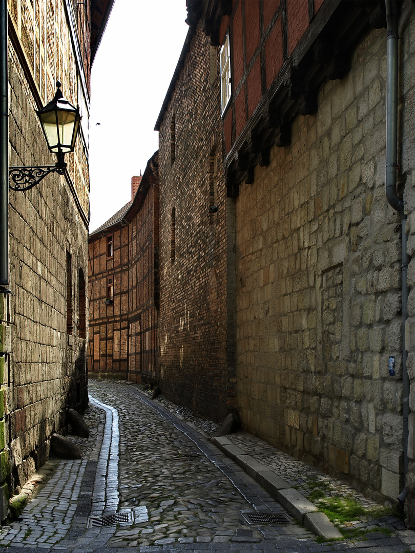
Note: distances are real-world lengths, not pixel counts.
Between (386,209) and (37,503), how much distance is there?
152 inches

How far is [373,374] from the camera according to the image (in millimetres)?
4328

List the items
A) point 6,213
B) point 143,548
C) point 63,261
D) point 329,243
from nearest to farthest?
point 143,548 < point 6,213 < point 329,243 < point 63,261

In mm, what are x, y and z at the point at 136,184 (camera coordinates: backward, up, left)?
(-31953, 5285, 4108)

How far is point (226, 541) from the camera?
389 centimetres

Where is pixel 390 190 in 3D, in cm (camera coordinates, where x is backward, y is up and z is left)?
(-395, 61, -130)

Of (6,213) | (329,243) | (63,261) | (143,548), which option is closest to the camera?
(143,548)

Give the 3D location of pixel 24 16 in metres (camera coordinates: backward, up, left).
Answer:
(-6.02, 2.82, 1.98)

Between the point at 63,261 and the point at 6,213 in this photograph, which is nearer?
the point at 6,213

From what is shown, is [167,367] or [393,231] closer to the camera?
[393,231]

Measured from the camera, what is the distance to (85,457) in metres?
7.20

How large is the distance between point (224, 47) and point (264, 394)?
6.25 m

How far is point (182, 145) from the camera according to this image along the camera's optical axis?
1407cm

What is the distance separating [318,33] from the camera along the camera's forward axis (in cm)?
511

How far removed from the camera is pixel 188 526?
165 inches

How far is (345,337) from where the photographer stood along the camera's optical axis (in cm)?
492

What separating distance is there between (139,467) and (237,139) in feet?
16.1

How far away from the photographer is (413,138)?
3.78 meters

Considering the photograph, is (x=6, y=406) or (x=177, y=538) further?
(x=6, y=406)

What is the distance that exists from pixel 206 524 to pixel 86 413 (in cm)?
797

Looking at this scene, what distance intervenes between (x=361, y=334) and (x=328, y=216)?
1358 mm

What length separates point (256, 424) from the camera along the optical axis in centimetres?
785

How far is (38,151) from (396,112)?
423 centimetres
